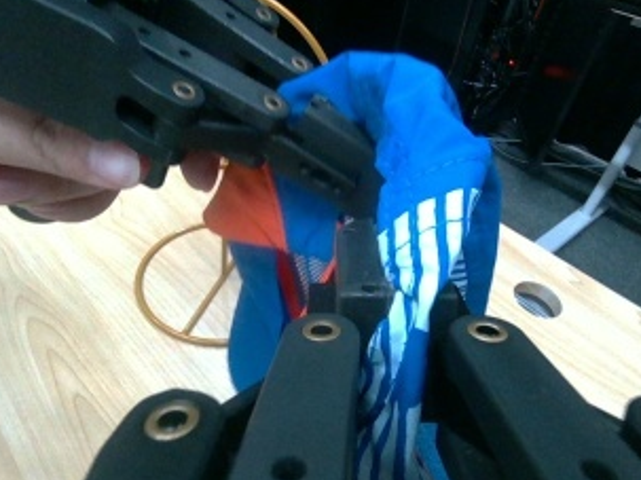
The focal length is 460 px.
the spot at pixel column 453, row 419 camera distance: 0.074 m
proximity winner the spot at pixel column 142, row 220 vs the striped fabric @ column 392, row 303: the striped fabric @ column 392, row 303
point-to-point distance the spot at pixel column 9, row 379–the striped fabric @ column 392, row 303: 0.364 m
